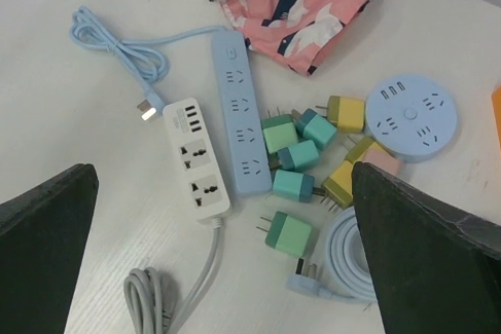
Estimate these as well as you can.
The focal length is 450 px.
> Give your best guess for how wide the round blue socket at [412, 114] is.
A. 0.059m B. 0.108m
B.
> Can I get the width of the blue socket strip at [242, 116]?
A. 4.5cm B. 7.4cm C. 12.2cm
A.
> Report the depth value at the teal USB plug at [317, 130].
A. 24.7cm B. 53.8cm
B.
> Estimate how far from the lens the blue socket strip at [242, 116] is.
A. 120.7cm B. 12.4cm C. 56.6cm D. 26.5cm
C.
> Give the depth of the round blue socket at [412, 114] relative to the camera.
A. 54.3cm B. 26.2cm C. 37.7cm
A.
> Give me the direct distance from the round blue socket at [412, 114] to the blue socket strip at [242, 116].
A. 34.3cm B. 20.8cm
B.
